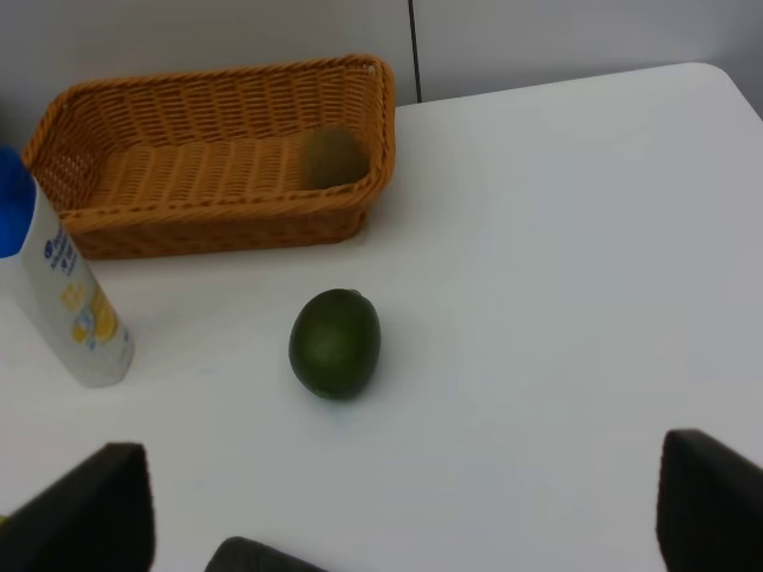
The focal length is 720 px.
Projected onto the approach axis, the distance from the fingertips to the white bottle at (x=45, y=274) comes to 0.278 m.
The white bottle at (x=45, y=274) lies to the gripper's left.
